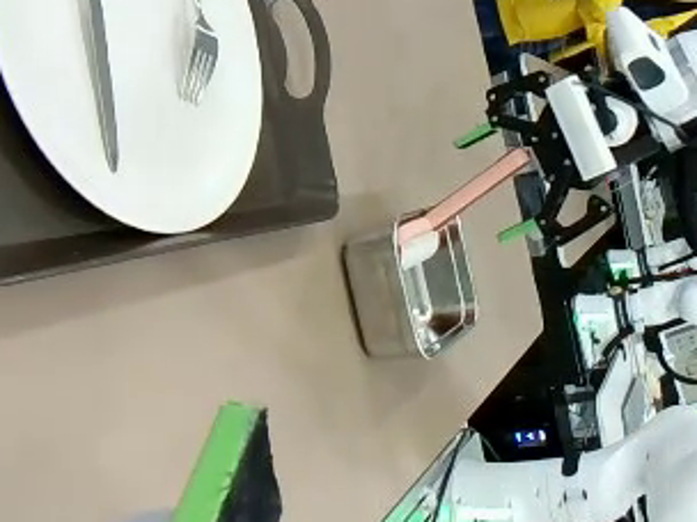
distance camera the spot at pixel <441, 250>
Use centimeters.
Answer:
84.1 centimeters
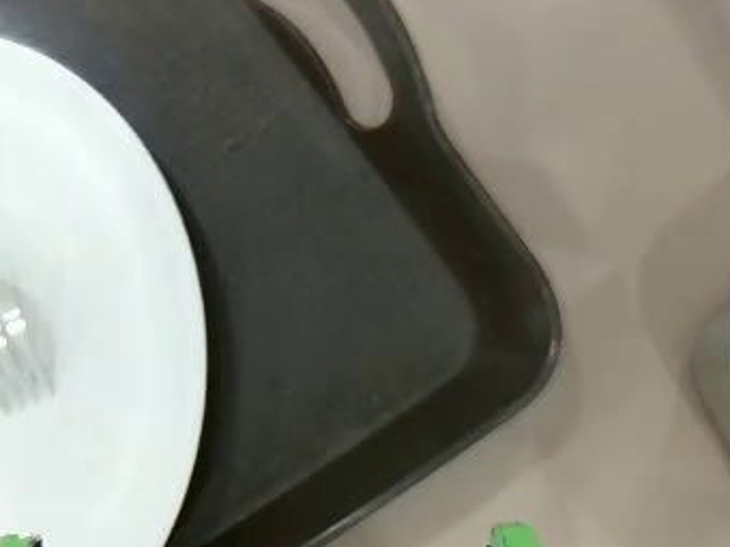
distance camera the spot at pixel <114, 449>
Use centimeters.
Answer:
23.6 centimeters
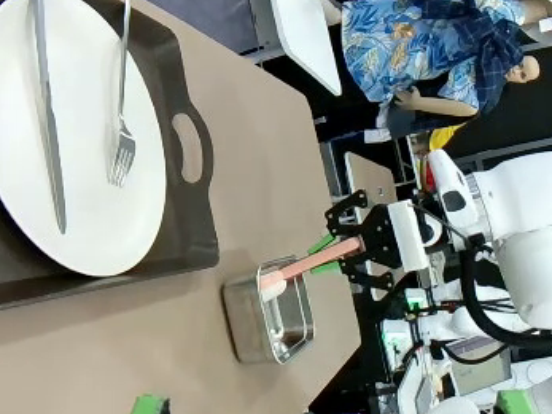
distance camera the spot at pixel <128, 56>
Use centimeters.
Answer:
56.4 centimeters
